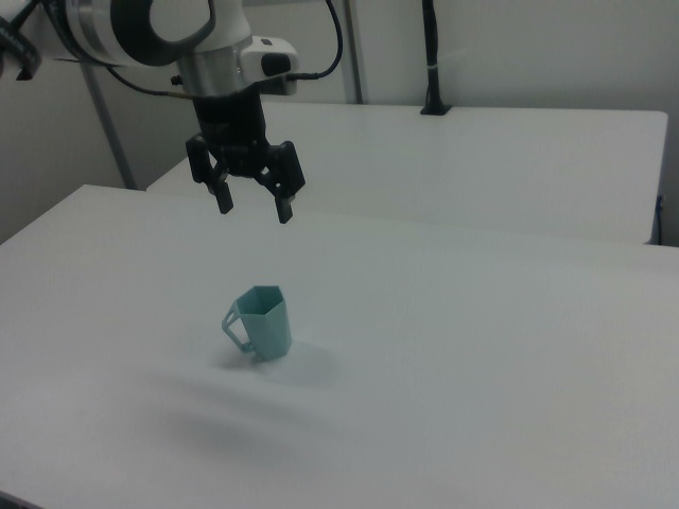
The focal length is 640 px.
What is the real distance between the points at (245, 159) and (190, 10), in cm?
19.2
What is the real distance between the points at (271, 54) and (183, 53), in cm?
10.7
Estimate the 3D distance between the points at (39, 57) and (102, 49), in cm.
8.0
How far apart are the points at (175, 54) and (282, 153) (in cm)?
16.6
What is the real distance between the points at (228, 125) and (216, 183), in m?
0.113
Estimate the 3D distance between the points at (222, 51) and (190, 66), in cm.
3.8
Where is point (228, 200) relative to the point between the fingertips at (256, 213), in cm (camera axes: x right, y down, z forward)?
-3.8, -1.7, 1.6
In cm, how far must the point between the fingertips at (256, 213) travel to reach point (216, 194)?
5.5
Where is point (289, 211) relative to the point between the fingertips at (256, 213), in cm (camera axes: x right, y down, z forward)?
4.4, 0.0, -3.7
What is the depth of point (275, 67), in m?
0.696
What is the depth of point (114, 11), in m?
0.557
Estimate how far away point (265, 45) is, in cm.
70.3
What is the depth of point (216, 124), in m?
0.710
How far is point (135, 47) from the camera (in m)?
0.576
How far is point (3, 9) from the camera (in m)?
0.583
